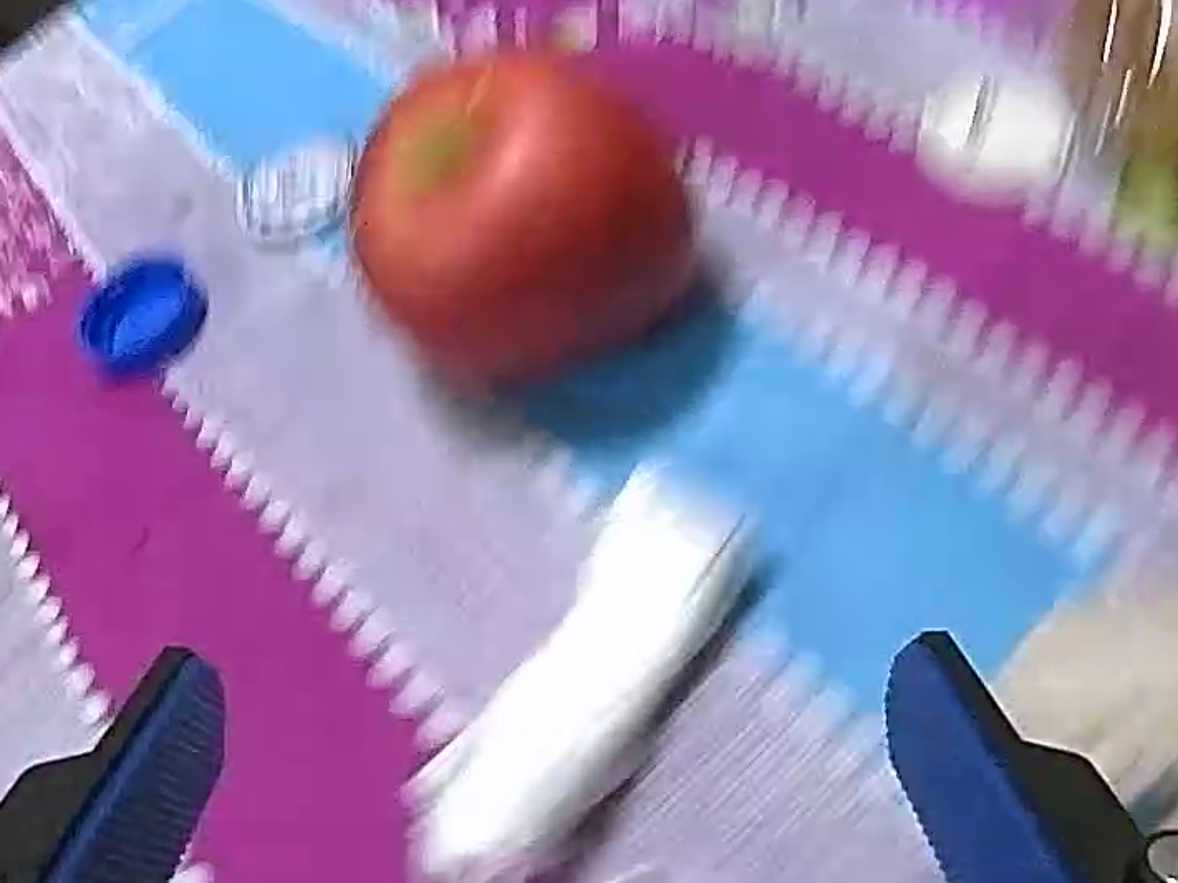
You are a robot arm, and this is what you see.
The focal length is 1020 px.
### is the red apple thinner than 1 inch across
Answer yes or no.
No

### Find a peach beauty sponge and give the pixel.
No peach beauty sponge in this image

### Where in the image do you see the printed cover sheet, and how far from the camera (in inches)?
Not in the image

